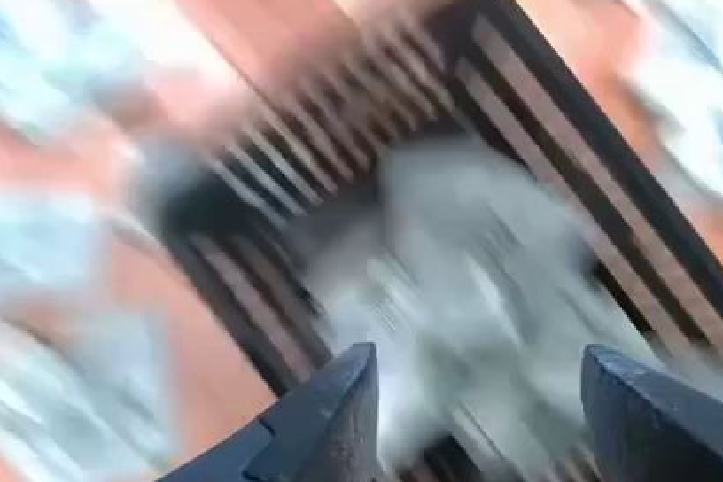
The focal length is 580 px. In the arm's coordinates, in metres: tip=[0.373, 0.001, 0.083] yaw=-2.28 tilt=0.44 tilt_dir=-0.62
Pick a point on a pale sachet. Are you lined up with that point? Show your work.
Pale sachet: at (468, 330)
Going straight down, the gripper lands at: (474, 342)
Gap right in the image ≈ -0.002 m
Gap up in the image ≈ 0.004 m
Image right, in the arm's axes = (cos(yaw), sin(yaw)) = (cos(-2.28), sin(-2.28)) = (-0.651, -0.759)
Image up, in the arm's axes = (-sin(yaw), cos(yaw)) = (0.759, -0.651)
Move = gap right * image right + gap up * image up = -0.002 * (-0.651, -0.759) + 0.004 * (0.759, -0.651) = (0.004, -0.001) m
Target = tip + move = (0.373, 0.001) + (0.004, -0.001) = (0.377, 0.000) m
Distance to move = sqrt(0.004^2 + (-0.001)^2) = 0.004 m
Lined up (within 0.02 m)? 0.004 < 0.02, so yes
